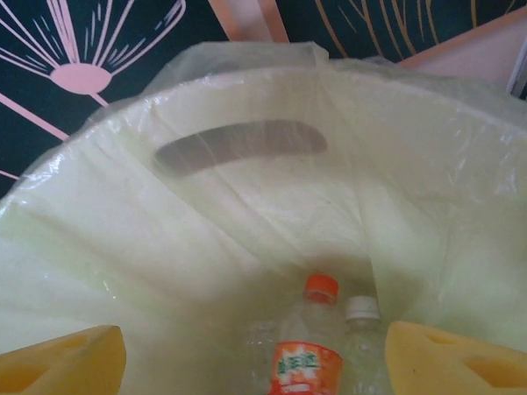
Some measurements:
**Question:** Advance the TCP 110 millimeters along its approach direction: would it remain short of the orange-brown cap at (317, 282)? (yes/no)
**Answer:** yes

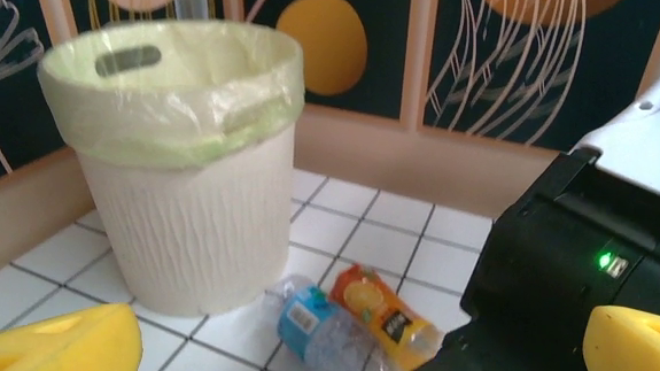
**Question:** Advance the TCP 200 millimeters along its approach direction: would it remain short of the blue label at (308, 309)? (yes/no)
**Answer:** yes

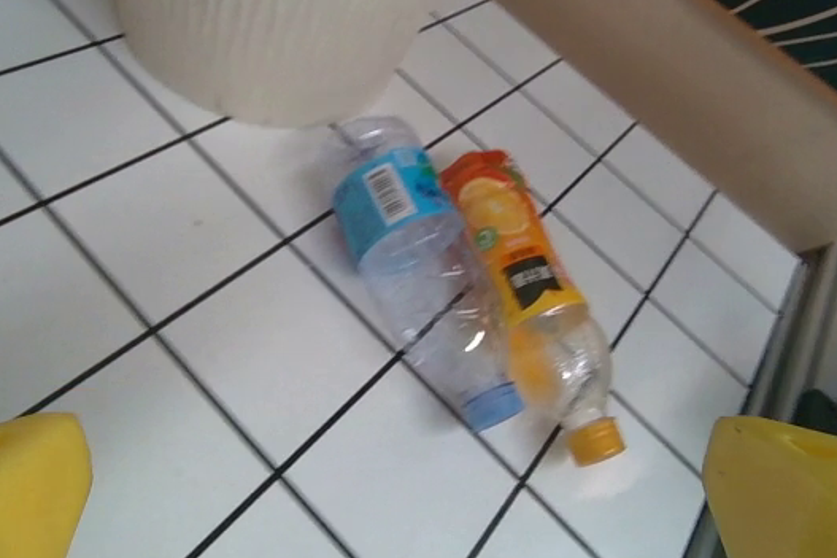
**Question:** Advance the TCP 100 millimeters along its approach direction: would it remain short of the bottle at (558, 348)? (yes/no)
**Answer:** yes

